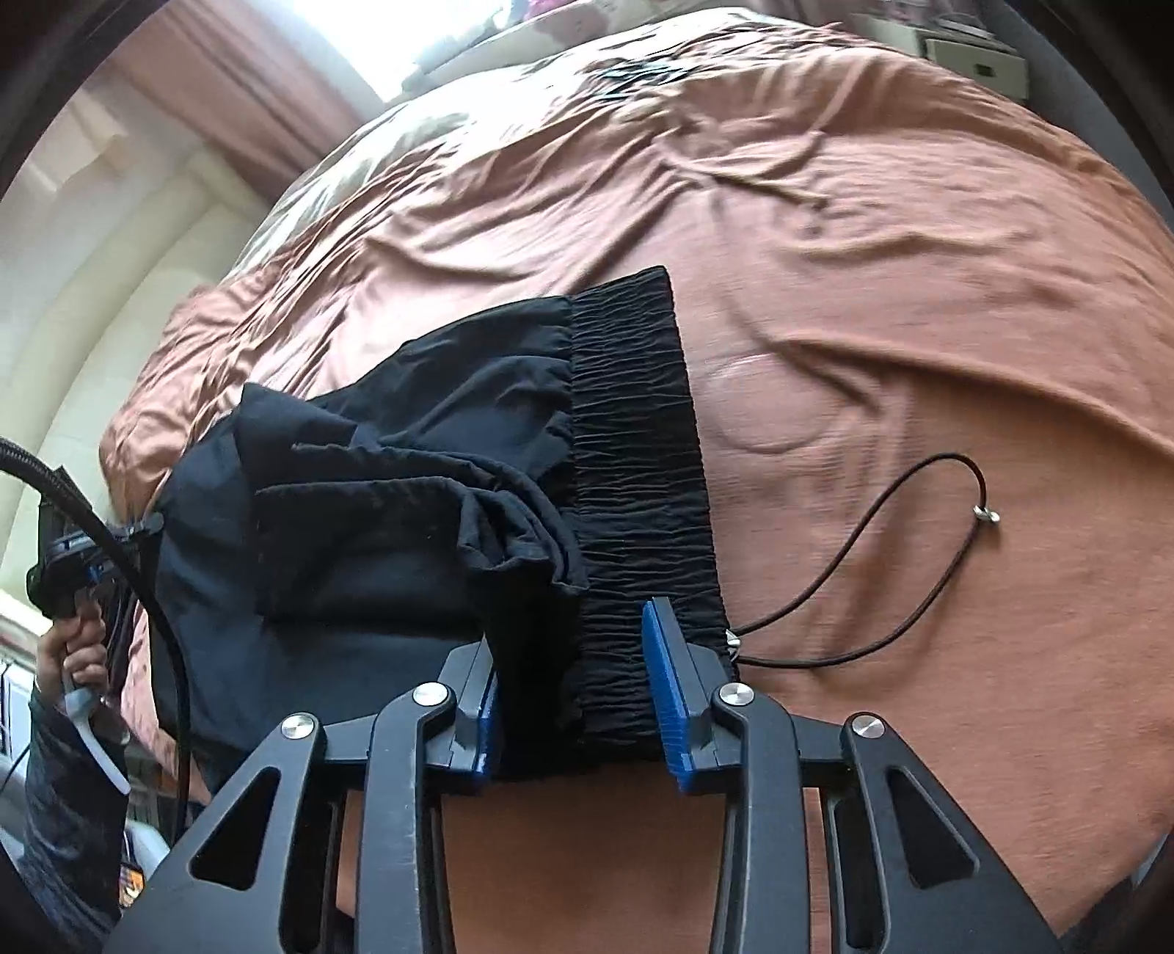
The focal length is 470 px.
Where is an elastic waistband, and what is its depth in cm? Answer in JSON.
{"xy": [637, 456], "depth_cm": 14.3}
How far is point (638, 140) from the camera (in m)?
0.289
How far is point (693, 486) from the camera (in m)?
0.135
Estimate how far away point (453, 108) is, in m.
0.641
